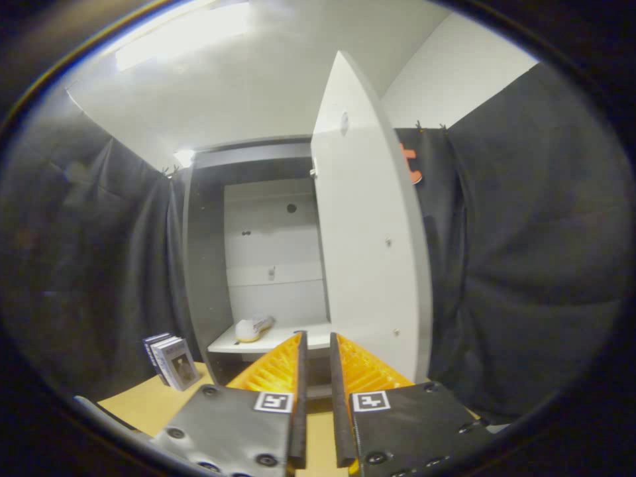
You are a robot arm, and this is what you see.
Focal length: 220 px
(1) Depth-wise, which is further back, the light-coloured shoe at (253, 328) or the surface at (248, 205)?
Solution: The surface at (248, 205)
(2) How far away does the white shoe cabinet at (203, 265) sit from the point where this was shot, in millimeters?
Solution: Around 550 mm
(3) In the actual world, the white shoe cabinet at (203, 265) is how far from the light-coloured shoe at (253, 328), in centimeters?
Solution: Around 24.2 cm
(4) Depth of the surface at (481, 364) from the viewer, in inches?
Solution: Around 25.9 in
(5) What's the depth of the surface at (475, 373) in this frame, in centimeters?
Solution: Around 65.6 cm
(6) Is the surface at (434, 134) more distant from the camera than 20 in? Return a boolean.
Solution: True
